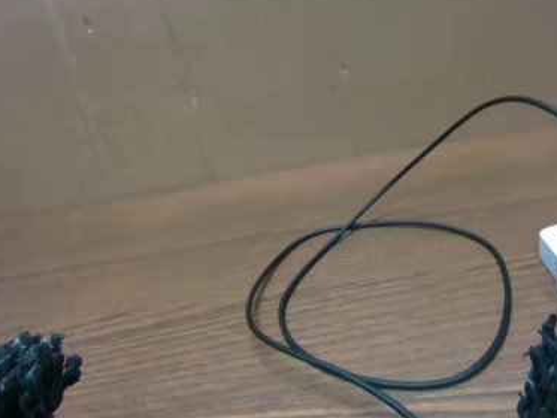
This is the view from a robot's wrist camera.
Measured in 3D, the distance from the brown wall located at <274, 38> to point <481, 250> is 338 millimetres.
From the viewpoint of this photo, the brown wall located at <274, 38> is 567 millimetres away.
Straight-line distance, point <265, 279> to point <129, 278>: 148 millimetres.
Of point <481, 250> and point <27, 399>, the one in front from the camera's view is point <27, 399>.
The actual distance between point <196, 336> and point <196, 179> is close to 309 millimetres.
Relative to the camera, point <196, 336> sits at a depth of 395 millimetres.
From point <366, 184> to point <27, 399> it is 495 millimetres.
